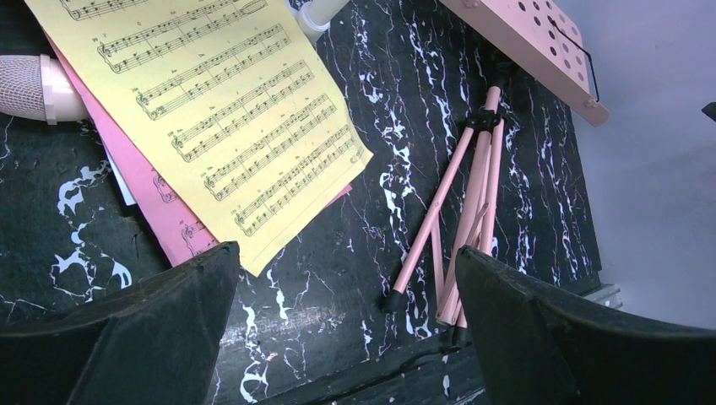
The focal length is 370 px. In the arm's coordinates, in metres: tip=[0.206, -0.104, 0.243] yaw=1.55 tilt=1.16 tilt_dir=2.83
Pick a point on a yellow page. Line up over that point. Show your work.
Yellow page: pixel (202, 71)
Going straight down, the gripper lands at: (210, 264)
Gap right in the picture ≈ -0.029 m
Gap up in the picture ≈ 0.166 m
Picture right, in the arm's axes = (cos(yaw), sin(yaw)) = (cos(1.55), sin(1.55)) = (0.021, 1.000)
Picture up, in the arm's axes = (-sin(yaw), cos(yaw)) = (-1.000, 0.021)
Move = gap right × picture right + gap up × picture up = -0.029 × (0.021, 1.000) + 0.166 × (-1.000, 0.021) = (-0.167, -0.026) m
New position = tip + move = (0.206, -0.104) + (-0.167, -0.026) = (0.039, -0.130) m
Distance to move = √((-0.167)² + (-0.026)²) = 0.169 m
Already lined up (within 0.02 m)? 0.169 ≥ 0.02, so no
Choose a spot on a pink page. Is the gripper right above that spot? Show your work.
Pink page: pixel (182, 234)
Going straight down, the gripper lands at: (210, 264)
Gap right in the picture ≈ -0.031 m
Gap up in the picture ≈ 0.022 m
Picture right, in the arm's axes = (cos(yaw), sin(yaw)) = (cos(1.55), sin(1.55)) = (0.021, 1.000)
Picture up, in the arm's axes = (-sin(yaw), cos(yaw)) = (-1.000, 0.021)
Move = gap right × picture right + gap up × picture up = -0.031 × (0.021, 1.000) + 0.022 × (-1.000, 0.021) = (-0.023, -0.031) m
New position = tip + move = (0.206, -0.104) + (-0.023, -0.031) = (0.183, -0.135) m
Distance to move = √((-0.023)² + (-0.031)²) = 0.039 m
Lined up (within 0.02 m)? 0.039 ≥ 0.02, so no
